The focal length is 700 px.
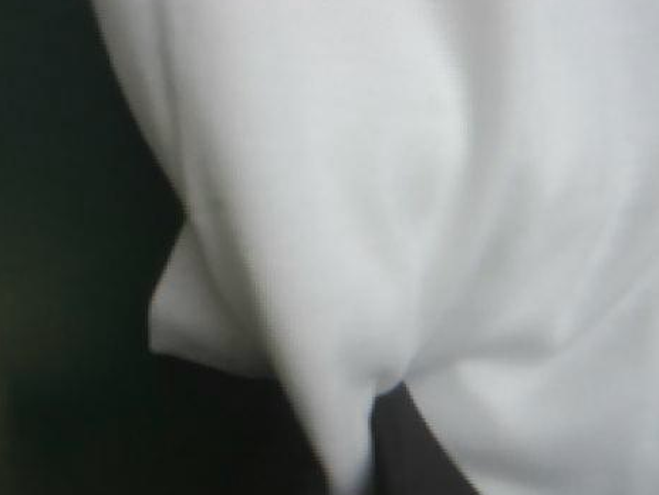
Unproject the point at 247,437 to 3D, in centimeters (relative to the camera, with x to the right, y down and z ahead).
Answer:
(-1.6, 3.7, 13.6)

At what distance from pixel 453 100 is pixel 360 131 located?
20mm

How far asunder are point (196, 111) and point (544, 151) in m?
0.065

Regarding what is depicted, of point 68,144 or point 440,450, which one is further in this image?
point 68,144

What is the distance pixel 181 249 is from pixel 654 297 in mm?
96

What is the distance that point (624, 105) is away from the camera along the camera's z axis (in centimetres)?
13.8

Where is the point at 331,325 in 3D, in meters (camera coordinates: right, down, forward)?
(0.000, 0.013, 0.120)

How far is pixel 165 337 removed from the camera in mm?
135

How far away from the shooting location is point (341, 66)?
0.419 ft

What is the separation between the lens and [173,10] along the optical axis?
121 millimetres

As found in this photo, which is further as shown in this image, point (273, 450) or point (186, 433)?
point (186, 433)

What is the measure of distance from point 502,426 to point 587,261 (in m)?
0.037

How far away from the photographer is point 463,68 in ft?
0.434

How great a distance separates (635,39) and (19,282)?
0.408 feet

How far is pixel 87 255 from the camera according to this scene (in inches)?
5.01

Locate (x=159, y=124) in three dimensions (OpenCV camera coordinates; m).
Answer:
(-0.030, -0.022, 0.126)

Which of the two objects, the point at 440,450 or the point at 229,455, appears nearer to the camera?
the point at 440,450

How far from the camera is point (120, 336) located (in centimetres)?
13.0

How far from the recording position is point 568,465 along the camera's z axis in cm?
14.2

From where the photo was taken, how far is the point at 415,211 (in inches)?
5.23

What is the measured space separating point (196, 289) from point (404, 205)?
42 mm
